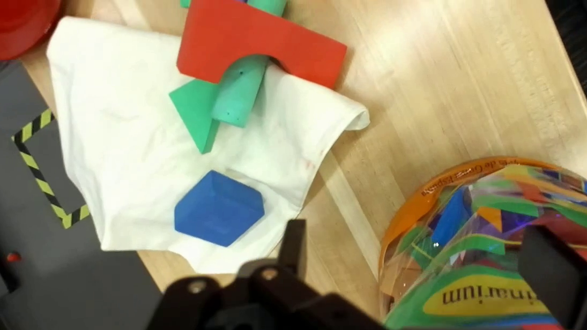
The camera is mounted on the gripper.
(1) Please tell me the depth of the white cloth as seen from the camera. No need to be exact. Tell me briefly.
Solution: Maybe 464 mm.
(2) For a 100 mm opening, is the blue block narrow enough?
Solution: Yes.
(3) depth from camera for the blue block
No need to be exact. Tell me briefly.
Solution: That's 446 mm.
